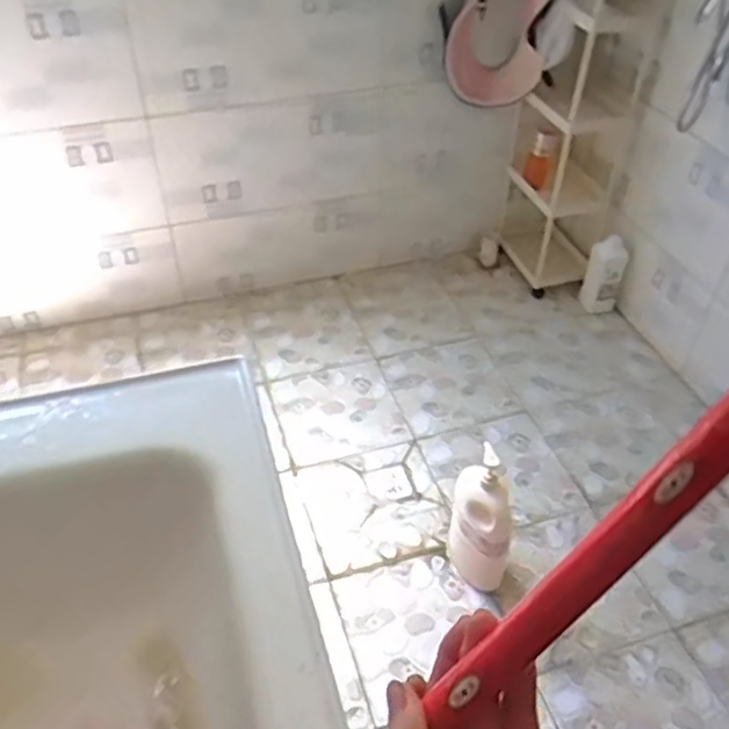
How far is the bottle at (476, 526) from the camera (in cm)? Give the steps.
Edges: (489, 442), (470, 587)
Actual size ≈ 28.4 cm
Apparent size = sqrt((489 - 470)^2 + (587 - 442)^2) = 146 px
Focal length ≈ 720 px
Depth = focal length * actual size / apparent size = 720 * 28.4 / 146 = 140.1 cm
